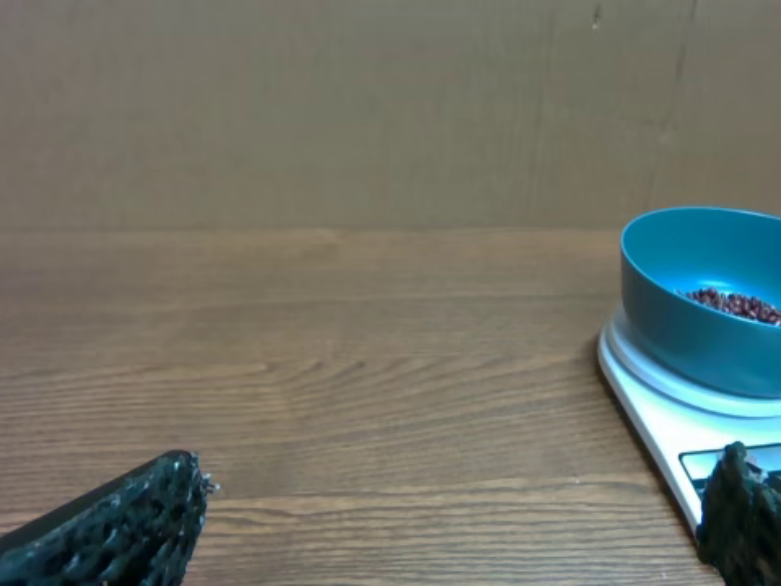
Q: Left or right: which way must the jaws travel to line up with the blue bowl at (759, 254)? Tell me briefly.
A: Right, that's it.
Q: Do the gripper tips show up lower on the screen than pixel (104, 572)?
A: No.
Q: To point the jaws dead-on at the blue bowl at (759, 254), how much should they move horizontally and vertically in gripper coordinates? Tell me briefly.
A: It's 0.226 m to the right and 0.077 m down.
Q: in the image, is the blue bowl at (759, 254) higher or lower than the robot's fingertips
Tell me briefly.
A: In the image, the blue bowl at (759, 254) appears higher than the robot's fingertips.
